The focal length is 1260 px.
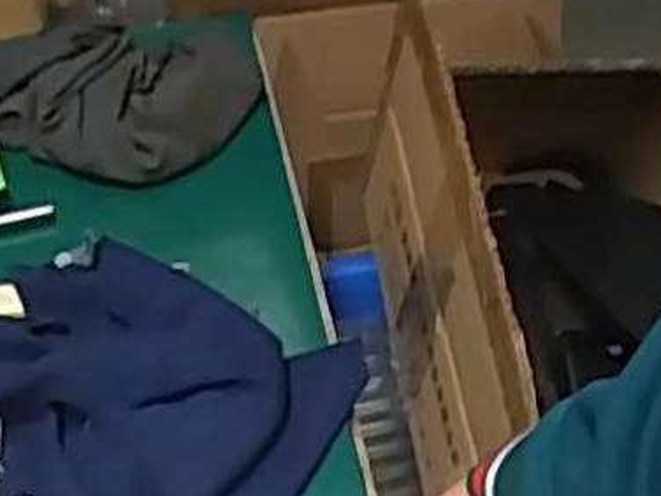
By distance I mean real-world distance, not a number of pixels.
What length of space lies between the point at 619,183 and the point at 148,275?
0.466m

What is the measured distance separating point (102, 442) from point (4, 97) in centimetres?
24.5

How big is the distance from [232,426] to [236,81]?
249mm

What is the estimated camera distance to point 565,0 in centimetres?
106.6

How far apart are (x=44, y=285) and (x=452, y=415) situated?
271 millimetres

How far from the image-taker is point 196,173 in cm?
60.9

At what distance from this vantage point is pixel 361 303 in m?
0.887

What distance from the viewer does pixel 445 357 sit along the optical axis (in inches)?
28.58

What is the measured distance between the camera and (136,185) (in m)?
0.604

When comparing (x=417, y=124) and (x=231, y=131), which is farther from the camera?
(x=417, y=124)

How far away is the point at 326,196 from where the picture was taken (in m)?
1.011

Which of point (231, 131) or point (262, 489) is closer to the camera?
point (262, 489)

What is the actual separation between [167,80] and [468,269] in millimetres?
186

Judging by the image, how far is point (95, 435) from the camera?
462 millimetres

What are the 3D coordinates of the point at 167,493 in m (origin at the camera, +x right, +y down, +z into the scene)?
(-0.059, 0.088, 0.448)

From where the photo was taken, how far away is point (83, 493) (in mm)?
447

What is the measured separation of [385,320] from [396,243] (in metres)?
0.080

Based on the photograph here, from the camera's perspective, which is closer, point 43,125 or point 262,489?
point 262,489

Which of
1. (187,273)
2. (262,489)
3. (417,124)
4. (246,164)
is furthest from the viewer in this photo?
(417,124)

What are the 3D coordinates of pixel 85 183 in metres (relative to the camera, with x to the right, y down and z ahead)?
(-0.118, -0.030, 0.612)

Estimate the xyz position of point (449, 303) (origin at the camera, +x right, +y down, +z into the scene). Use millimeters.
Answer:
(66, 31, 706)

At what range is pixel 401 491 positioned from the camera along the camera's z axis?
31.29 inches

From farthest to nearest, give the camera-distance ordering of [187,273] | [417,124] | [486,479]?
[417,124] → [187,273] → [486,479]
